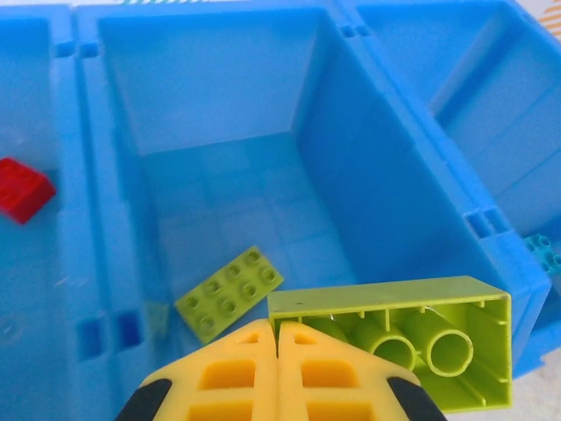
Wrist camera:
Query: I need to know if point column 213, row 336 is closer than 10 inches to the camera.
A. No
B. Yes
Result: B.
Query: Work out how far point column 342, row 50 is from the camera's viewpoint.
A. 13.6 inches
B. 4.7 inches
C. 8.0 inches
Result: C.
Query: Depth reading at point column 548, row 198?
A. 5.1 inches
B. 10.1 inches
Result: B.
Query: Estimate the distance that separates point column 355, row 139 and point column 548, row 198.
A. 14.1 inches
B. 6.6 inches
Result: B.
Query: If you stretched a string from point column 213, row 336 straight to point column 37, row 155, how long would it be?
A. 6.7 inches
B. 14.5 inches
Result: A.
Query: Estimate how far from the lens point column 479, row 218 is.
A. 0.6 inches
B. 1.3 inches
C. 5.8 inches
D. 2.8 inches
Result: C.
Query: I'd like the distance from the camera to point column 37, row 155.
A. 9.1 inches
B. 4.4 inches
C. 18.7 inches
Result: A.
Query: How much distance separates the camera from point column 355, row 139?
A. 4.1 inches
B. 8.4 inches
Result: B.
